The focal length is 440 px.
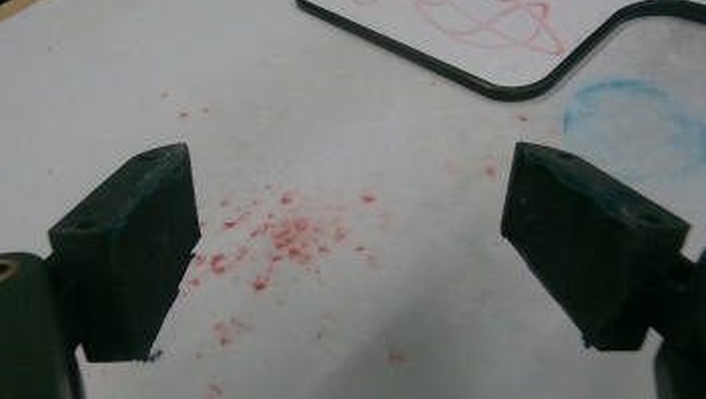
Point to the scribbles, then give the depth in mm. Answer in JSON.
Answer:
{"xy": [456, 5], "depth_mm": 218}

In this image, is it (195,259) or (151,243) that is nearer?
(151,243)

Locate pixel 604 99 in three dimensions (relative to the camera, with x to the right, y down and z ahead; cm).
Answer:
(9.7, -3.9, 17.2)

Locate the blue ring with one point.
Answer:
(636, 129)

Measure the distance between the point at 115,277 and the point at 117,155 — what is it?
157 mm

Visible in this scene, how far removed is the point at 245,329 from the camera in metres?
0.143

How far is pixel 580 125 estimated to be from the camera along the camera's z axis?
16.7cm

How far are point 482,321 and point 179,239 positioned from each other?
0.090 meters

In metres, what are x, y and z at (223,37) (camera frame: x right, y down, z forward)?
(-0.075, -0.094, 0.247)

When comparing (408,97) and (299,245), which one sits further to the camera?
(408,97)

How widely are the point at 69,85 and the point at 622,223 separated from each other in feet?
0.938

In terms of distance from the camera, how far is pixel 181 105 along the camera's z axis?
0.714 ft

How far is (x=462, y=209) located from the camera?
15.6 cm

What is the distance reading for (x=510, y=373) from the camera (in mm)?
123

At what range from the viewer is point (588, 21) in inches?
7.61

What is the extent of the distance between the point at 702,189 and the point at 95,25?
342mm

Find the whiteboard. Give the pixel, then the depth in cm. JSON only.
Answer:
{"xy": [386, 35], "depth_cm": 21.5}

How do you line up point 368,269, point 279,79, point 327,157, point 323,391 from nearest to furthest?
point 323,391
point 368,269
point 327,157
point 279,79

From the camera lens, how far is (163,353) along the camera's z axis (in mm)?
143

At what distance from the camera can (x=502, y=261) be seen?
142 mm
